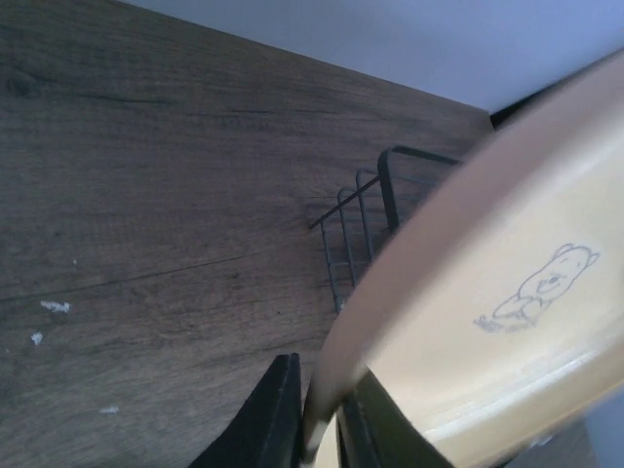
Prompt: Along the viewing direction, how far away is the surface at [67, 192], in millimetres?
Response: 248 mm.

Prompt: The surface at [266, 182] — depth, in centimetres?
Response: 35.3 cm.

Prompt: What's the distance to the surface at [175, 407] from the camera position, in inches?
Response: 10.0 in.

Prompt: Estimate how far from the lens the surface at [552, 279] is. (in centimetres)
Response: 12.5 cm.

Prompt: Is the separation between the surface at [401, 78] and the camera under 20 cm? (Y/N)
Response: N.

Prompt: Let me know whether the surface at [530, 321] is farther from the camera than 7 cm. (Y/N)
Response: Y.

